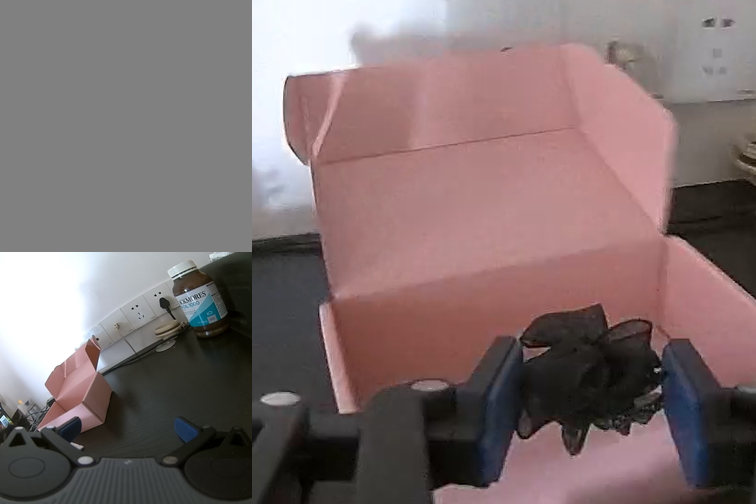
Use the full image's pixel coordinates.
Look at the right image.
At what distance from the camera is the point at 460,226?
335 mm

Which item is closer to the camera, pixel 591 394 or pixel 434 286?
pixel 591 394

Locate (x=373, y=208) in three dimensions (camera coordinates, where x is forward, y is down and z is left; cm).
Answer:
(34.4, -2.1, 6.6)

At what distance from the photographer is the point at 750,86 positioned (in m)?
0.519

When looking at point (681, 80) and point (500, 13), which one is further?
point (681, 80)

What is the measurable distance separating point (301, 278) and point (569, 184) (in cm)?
18.2

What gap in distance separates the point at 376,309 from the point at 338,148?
4.73 inches

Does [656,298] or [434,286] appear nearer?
[434,286]

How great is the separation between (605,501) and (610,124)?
211 mm

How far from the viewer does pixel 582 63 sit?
392 millimetres

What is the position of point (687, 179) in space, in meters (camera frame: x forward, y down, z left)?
(0.542, -0.058, -0.148)

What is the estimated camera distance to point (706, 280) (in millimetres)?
307

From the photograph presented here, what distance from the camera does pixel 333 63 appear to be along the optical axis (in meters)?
0.454

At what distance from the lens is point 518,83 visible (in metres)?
0.402

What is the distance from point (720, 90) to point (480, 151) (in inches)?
9.29

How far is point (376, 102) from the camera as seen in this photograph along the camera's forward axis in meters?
0.384

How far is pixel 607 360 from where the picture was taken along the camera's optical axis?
5.61 inches

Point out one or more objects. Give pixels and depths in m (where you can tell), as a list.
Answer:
- open pink cardboard box (490, 226): 0.335 m
- black lace bow (588, 385)
- wall sockets (719, 49): 0.501 m
